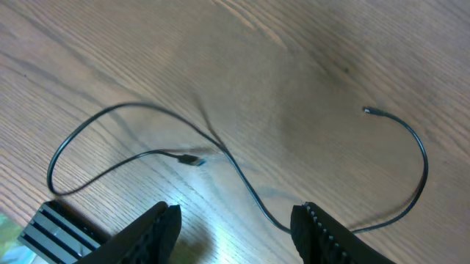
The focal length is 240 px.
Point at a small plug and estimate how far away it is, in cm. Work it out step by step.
Location: (189, 160)
Opposite edges: (178, 157), (204, 162)
Span in pixels = √((204 − 178)² + (162 − 157)²) = 26 px
Actual span ≈ 4.0 cm
Depth = focal length × actual span ÷ span in pixels = 240 × 4.0 ÷ 26 = 36.9 cm
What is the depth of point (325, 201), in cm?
34.5
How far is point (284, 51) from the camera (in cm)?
37.1
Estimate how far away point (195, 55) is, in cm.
37.3
